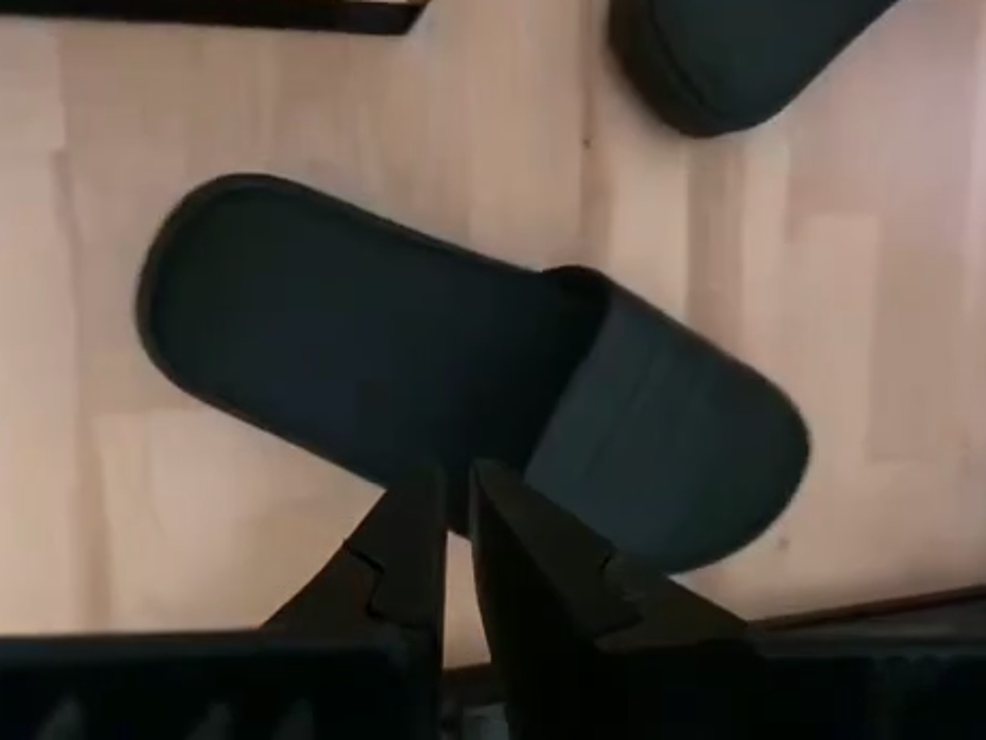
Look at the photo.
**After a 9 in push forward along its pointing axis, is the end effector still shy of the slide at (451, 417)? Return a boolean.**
false

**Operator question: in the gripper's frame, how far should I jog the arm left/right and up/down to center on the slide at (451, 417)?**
0.5 in right and 2.3 in down

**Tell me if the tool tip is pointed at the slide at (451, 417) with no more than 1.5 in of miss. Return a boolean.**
false

